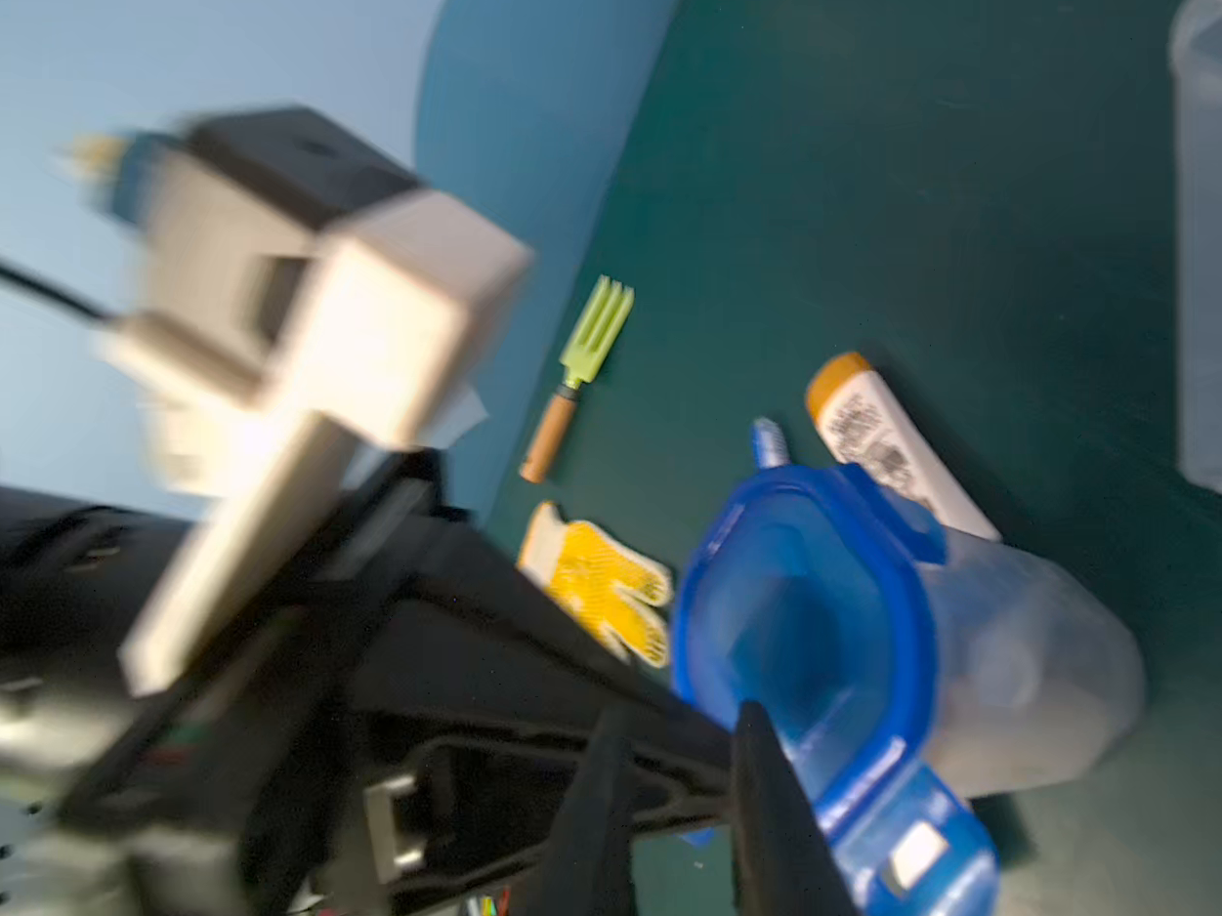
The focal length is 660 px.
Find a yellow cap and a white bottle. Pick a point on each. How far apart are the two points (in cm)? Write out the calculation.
Yellow cap: at (846, 363), depth ~ 34.1 cm
White bottle: at (865, 429), depth ~ 31.7 cm
Difference across the image ~ 3.0 cm
Depth difference = 34.1 - 31.7 = 2.4 cm
Distance = sqrt(difference across the image**2 + depth difference**2) = sqrt(3.0**2 + 2.4**2) = 3.8 cm
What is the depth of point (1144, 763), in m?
0.221
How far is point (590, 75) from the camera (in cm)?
68.2
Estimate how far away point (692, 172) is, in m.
0.564
